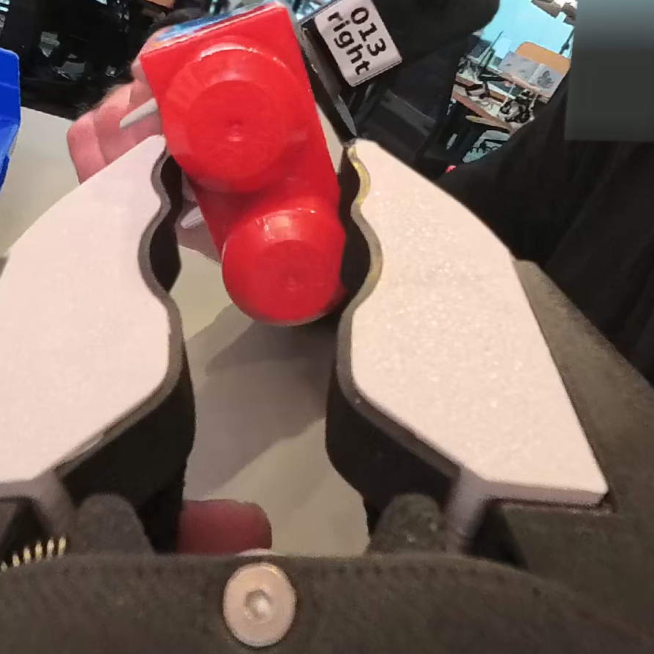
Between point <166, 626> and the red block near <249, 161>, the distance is 77 mm.
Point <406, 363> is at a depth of 79 mm.
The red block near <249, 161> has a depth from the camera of 106 mm.
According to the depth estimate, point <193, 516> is 296 mm from the camera.
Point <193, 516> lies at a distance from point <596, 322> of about 240 mm.
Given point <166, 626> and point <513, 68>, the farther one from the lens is point <513, 68>.
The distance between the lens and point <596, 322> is 357 mm.
